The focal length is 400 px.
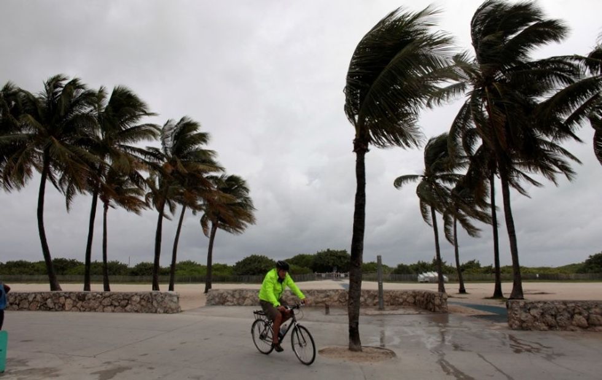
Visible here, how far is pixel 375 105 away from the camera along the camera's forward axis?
7047 mm

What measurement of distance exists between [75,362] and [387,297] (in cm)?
1263

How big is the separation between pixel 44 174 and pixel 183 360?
12708 millimetres

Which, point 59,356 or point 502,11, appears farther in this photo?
point 502,11

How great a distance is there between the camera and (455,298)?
20.8m

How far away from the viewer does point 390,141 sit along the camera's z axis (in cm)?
778

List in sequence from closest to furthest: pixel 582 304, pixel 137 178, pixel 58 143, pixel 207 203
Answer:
pixel 582 304, pixel 58 143, pixel 137 178, pixel 207 203

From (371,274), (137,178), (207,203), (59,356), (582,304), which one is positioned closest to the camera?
(59,356)

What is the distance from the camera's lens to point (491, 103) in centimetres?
1339

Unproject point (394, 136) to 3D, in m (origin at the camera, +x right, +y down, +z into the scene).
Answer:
(1.80, -1.03, 7.60)

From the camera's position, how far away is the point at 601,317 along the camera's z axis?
8984 mm

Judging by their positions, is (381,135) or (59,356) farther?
(381,135)

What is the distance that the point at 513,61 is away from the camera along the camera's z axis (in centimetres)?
1468

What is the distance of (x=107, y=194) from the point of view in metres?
17.3

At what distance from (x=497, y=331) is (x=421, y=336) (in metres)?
1.98

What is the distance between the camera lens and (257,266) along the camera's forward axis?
5097 centimetres

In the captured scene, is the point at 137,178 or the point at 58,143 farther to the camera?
the point at 137,178

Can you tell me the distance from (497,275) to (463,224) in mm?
3829

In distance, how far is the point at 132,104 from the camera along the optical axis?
1800 centimetres

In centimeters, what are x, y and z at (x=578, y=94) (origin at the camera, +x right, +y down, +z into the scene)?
(835, -286, 1189)

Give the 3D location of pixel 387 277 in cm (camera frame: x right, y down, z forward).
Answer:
(1135, 1147, 5172)

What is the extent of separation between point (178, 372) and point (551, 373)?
514 cm

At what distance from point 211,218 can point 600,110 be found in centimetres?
2076
